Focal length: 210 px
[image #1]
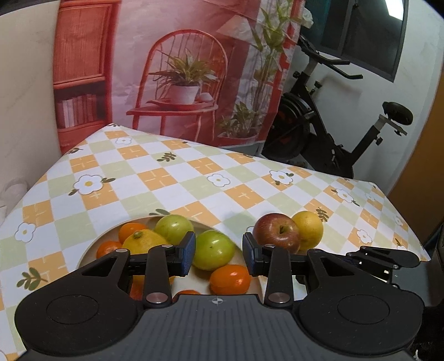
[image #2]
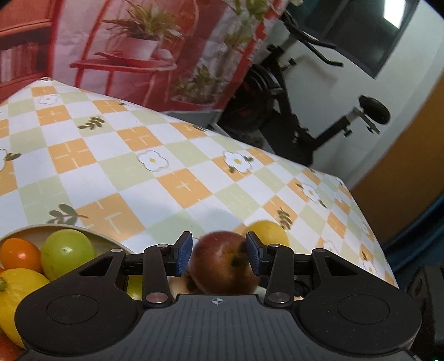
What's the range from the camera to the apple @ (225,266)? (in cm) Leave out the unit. 15.0
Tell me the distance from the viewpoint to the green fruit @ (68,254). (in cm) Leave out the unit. 10.6
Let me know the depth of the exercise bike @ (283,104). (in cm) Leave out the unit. 113.5
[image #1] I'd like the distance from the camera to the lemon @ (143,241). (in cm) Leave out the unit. 16.9
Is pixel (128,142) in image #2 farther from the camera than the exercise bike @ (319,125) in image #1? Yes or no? no
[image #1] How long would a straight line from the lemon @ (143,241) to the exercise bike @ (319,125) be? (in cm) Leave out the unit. 131.3
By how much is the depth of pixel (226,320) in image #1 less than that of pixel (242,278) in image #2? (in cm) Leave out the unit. 9.8
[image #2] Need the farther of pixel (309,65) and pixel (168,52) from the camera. pixel (309,65)
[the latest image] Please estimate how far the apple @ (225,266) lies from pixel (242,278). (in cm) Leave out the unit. 1.6
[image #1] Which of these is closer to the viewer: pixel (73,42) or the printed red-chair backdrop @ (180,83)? pixel (73,42)
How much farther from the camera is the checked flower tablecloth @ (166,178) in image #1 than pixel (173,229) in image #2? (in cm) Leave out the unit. 14.8
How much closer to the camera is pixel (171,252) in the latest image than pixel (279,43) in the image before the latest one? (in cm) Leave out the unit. 83.9
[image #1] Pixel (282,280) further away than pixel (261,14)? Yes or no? no
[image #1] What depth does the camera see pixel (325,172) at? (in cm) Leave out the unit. 123.0
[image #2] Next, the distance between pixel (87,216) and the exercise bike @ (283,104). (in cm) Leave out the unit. 121.2
